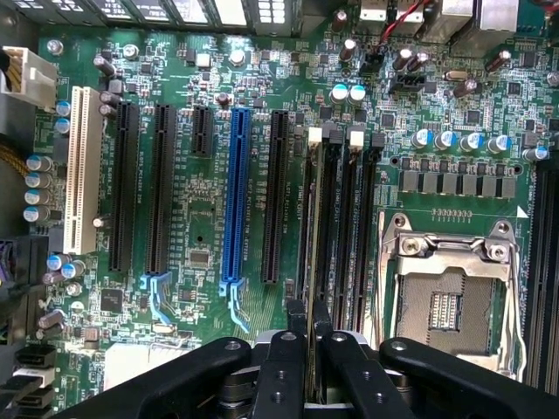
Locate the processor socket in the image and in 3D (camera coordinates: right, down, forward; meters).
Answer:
(445,296), at (0.089, 0.044, 0.183)

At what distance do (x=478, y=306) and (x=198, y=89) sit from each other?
19.1cm

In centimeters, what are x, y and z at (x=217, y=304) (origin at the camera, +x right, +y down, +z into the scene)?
(-3.4, 5.0, 18.8)

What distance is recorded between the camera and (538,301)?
7.15 inches

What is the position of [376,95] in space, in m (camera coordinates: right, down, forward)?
(0.052, -0.063, 0.184)

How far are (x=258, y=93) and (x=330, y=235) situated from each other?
8.5cm

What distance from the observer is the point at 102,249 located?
0.189m

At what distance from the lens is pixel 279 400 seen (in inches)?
2.91

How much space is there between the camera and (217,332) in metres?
0.188

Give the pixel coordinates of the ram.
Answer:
(312, 289)

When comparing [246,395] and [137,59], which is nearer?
[246,395]

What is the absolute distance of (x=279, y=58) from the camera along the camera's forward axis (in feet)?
0.607

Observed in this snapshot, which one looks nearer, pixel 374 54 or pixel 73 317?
pixel 374 54

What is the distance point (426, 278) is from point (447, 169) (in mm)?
59

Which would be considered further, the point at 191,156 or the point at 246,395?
the point at 191,156

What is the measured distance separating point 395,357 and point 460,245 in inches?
4.14

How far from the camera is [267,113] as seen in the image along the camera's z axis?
0.610 ft

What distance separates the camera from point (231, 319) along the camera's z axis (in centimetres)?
18.8

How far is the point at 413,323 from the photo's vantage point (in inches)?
7.21
